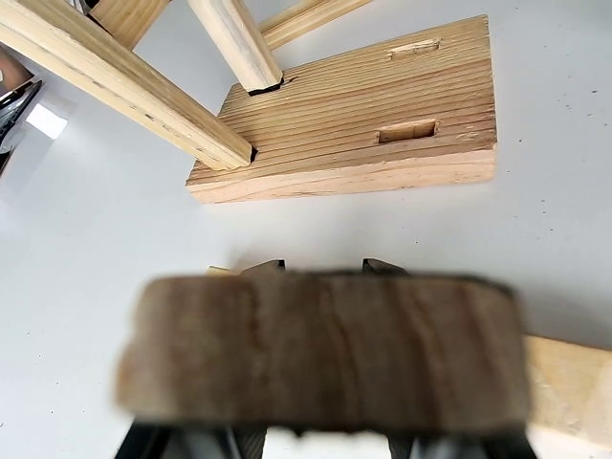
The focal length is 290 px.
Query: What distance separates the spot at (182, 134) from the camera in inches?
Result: 8
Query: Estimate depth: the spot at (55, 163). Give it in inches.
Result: 18
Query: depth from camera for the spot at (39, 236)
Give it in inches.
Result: 14
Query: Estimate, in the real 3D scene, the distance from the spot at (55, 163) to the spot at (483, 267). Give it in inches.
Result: 23
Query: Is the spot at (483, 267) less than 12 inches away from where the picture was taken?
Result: Yes
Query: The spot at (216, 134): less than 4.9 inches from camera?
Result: No
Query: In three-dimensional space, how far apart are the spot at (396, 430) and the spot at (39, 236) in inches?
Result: 19
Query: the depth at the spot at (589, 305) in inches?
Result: 5
